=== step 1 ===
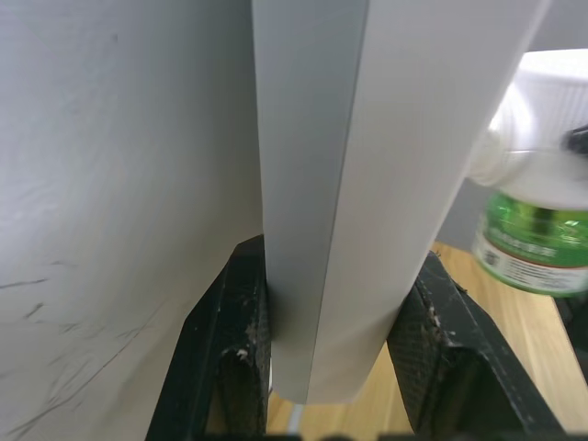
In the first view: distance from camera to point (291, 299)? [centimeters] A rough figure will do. Maybe 7 centimeters.
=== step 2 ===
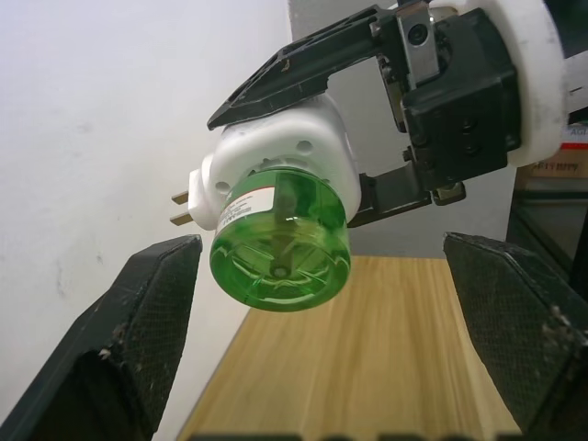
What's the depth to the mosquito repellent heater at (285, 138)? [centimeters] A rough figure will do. It's about 12 centimeters away.
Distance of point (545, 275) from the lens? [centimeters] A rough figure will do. Point (545, 275) sits about 7 centimeters away.
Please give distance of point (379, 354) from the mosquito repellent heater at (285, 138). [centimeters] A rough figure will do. About 31 centimeters apart.
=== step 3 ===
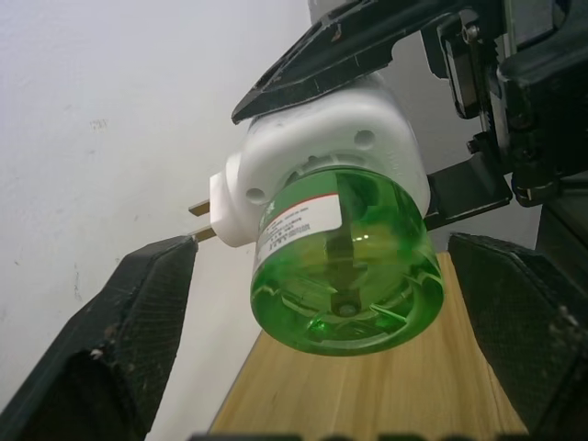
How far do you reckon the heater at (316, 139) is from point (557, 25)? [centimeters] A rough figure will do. Just about 6 centimeters.
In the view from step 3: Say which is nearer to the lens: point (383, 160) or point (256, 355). Looks like point (383, 160).
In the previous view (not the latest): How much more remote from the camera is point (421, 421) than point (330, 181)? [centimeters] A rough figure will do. About 16 centimeters further away.
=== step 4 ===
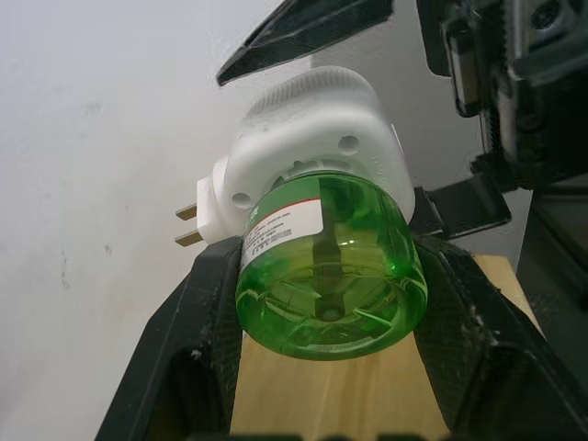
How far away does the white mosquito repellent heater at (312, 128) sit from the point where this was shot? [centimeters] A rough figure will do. Somewhere near 9 centimeters.
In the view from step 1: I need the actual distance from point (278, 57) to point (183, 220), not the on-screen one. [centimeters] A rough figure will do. ~5 centimeters
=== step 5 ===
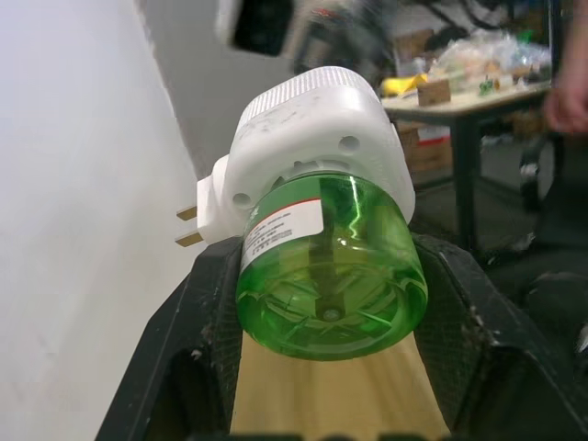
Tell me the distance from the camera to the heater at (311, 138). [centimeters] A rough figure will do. 9 centimeters or so.
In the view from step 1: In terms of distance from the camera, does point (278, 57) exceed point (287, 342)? No.
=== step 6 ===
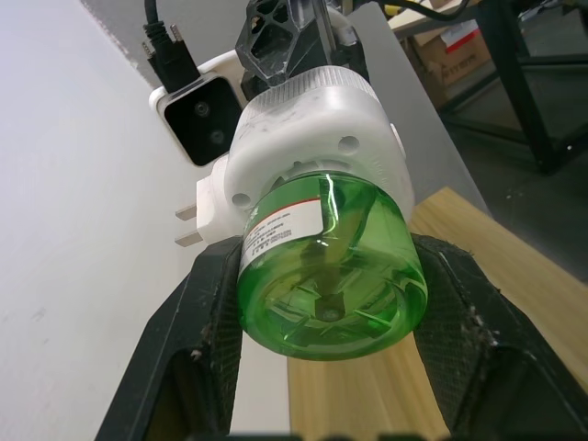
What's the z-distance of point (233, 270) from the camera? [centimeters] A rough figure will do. Approximately 8 centimeters.
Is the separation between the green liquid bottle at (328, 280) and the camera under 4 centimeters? No.
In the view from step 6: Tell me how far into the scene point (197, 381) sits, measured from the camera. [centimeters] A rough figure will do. Estimated at 6 centimeters.
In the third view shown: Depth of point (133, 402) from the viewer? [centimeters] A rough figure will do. It's 6 centimeters away.
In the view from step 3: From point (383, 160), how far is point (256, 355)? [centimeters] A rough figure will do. ~32 centimeters
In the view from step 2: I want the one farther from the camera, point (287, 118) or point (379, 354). Point (379, 354) is more distant.
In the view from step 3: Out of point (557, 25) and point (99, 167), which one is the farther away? Point (99, 167) is further.
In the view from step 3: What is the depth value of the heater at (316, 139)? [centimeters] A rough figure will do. 9 centimeters.
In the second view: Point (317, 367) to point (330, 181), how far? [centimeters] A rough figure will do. It's about 28 centimeters.
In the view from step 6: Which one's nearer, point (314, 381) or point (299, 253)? That would be point (299, 253).
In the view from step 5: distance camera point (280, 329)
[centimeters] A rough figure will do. That's 8 centimeters.
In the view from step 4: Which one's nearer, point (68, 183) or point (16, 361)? The closer one is point (16, 361).
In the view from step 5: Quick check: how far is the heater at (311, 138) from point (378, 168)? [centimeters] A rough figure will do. It's about 2 centimeters.
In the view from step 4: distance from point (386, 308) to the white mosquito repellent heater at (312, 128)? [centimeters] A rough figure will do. Somewhere around 4 centimeters.
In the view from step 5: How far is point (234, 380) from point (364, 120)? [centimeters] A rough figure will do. About 7 centimeters, straight-line.
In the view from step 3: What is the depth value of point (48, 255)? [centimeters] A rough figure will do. 18 centimeters.
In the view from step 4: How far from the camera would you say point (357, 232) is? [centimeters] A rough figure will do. Close to 7 centimeters.
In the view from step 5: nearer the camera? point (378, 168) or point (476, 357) That's point (476, 357).
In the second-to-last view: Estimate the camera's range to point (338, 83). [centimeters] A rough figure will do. Approximately 10 centimeters.
